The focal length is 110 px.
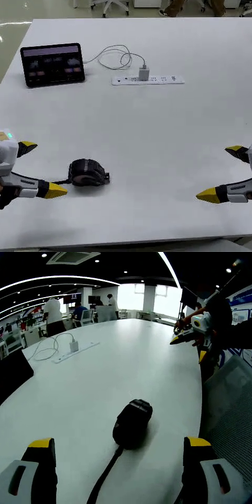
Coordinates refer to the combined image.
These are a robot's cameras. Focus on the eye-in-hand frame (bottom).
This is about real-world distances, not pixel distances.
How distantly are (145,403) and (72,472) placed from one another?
0.193 metres

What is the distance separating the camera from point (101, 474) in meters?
0.141

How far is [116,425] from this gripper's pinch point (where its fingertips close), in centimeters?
5.4

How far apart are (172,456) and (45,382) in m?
0.443

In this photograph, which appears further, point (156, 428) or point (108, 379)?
point (108, 379)

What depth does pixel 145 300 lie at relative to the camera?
4851 mm

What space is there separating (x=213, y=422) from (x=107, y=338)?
2.438ft

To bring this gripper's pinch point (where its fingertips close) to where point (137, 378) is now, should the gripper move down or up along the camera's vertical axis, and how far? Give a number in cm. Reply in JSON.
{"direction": "up", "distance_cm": 6.3}

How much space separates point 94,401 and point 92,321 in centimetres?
333.9

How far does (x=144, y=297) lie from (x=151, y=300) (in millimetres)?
449

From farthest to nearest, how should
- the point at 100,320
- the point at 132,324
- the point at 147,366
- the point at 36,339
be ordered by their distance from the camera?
the point at 36,339
the point at 100,320
the point at 132,324
the point at 147,366

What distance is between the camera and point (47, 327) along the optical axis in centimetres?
219.8

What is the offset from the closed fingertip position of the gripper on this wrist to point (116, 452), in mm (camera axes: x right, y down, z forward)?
(-19, 75, 65)

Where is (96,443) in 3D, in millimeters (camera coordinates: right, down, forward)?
(-59, 131, 193)

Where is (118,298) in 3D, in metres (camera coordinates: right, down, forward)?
(-0.432, -4.750, 5.462)

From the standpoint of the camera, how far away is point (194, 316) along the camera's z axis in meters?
0.299

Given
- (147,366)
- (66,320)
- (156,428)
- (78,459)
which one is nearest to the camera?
(78,459)

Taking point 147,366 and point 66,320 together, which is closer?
point 147,366

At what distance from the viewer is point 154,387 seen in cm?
34.5

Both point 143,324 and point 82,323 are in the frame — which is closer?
point 143,324

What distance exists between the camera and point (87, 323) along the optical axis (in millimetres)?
2892

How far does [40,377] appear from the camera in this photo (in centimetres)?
34.7

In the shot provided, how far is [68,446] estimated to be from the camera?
0.175 m

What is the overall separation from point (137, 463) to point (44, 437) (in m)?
0.210

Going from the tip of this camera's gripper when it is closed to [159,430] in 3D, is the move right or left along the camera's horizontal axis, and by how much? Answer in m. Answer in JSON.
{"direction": "right", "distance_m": 0.076}

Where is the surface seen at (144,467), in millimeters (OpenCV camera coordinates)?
(36, 166, 157)

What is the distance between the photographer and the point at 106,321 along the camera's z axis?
1.502m
